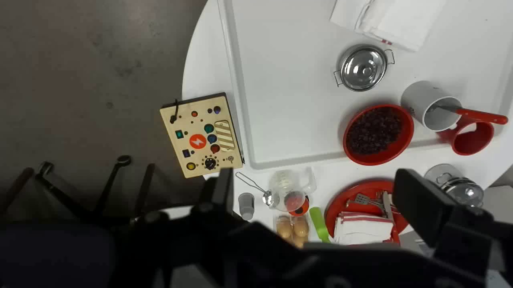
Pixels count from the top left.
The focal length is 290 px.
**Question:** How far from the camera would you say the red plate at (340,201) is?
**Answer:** 82.3 cm

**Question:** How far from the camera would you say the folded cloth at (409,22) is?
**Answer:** 58.2 cm

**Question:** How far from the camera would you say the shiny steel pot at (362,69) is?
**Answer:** 61.8 cm

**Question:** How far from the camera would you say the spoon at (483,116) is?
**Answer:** 57.0 cm

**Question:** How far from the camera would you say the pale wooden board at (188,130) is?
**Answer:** 70.8 cm

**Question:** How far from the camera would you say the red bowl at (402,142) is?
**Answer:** 69.9 cm

